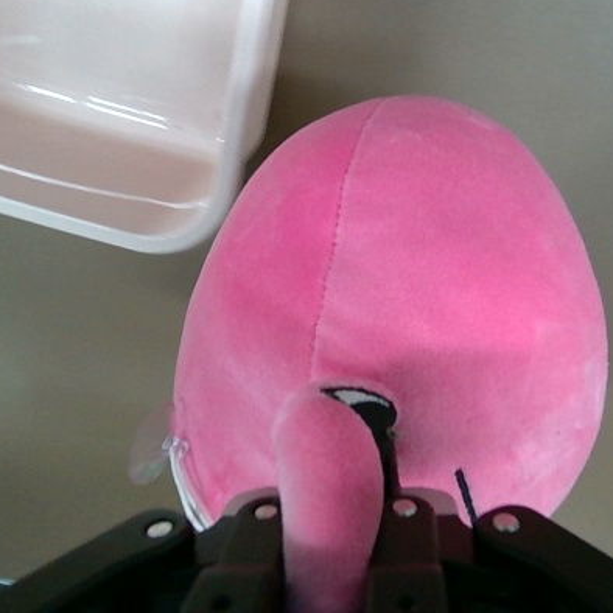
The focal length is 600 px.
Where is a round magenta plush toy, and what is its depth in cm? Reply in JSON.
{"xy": [397, 262], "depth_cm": 16.5}
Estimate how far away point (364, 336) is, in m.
0.154
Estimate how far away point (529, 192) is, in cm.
19.2
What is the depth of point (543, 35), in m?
0.435
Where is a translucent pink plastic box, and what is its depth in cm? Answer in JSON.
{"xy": [86, 14], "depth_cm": 46.7}
